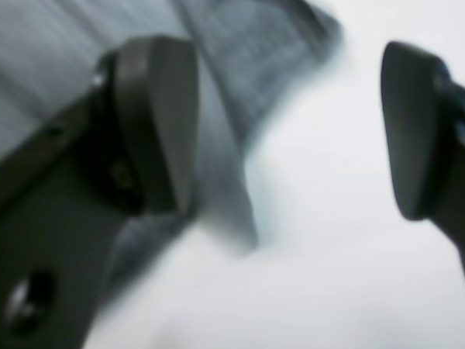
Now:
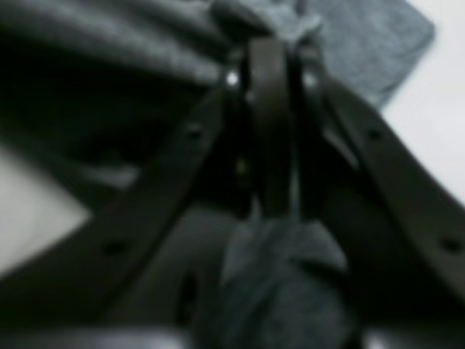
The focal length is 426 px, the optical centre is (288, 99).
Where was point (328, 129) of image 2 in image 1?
on the gripper
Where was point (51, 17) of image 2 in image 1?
out of view
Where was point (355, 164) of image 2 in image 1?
on the gripper
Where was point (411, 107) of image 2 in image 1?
[113, 328]
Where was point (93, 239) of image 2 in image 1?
on the gripper
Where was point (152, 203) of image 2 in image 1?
on the gripper
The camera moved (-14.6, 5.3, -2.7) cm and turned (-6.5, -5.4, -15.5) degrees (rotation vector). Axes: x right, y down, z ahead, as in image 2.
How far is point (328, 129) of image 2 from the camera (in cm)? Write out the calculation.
In image 1: it moves with the camera, so can't triangulate
Depth by eye: about 9.0 cm
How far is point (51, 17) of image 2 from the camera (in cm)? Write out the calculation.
In image 1: out of view, so can't triangulate
Depth by eye: about 17.5 cm
